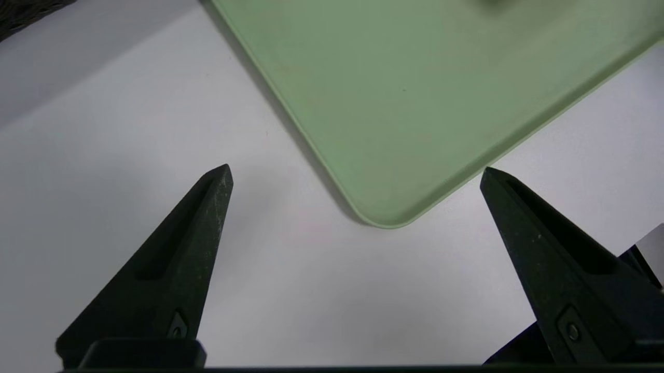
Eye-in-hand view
The camera sees the spot at 458,64 at a depth of 10.6 inches.
The straight-line distance between the spot at 260,331 and the spot at 198,220 is 7.8 inches.
The estimated depth of the spot at 198,220 from the camera is 3.6 inches.
The spot at 443,165 has a depth from the camera of 10.6 inches.
Judging by eye, the spot at 636,154 is 11.5 inches from the camera.
The scene depth at the spot at 70,140 is 9.4 inches.
The estimated depth of the spot at 238,262 from the camera is 10.1 inches.
